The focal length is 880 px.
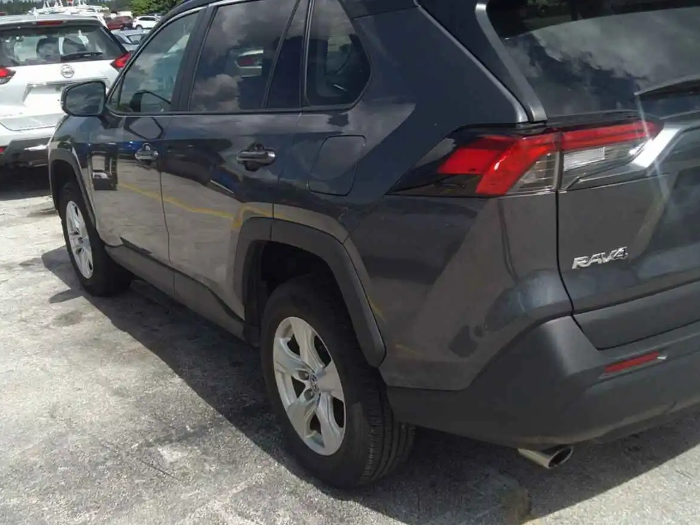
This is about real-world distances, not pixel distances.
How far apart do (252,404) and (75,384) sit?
1.04 meters

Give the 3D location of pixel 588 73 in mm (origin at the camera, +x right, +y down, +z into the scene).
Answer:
(696, -551, 2573)

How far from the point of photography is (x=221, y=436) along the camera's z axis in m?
3.89

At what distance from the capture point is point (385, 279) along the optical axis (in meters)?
2.78

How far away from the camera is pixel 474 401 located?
105 inches

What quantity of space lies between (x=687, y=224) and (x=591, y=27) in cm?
66

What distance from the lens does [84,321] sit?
556 centimetres

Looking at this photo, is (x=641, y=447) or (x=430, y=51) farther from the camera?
(x=641, y=447)

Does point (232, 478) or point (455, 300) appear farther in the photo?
point (232, 478)

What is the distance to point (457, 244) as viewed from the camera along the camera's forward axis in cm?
255

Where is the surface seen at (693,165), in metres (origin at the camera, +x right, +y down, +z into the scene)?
(1.01, -0.28, 2.60)

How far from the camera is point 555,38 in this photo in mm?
2620

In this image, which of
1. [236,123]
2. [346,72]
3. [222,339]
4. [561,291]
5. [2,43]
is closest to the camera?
[561,291]

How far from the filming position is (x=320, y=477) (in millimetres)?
3390

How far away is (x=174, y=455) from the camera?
3751mm

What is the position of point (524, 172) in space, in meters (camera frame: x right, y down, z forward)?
(0.48, -0.25, 2.42)

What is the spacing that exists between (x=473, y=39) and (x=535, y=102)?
0.30 m

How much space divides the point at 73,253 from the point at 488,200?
172 inches

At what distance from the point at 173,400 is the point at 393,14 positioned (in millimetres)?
2283

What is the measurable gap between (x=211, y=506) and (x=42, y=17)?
25.4 ft

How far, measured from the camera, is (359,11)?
3.04m

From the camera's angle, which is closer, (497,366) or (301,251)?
(497,366)

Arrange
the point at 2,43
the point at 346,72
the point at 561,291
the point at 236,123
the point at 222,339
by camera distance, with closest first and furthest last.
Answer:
the point at 561,291
the point at 346,72
the point at 236,123
the point at 222,339
the point at 2,43
